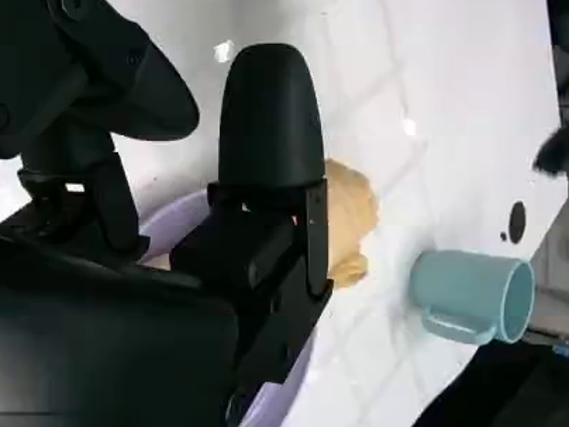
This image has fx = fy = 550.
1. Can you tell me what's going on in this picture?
Black robot gripper parts reach over a shiny white surface with a purple rounded item, something tan and crumpled-looking, and a teal mug lying on its side.
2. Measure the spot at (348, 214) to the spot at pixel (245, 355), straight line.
308 mm.
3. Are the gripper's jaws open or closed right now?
They look open.
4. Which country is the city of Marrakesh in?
Marrakesh is in Morocco.
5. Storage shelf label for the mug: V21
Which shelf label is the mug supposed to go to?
The mug should go to shelf V21.
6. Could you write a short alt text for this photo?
A black robot gripper above a white tabletop with a tan object, a purple item and a tipped-over teal mug.
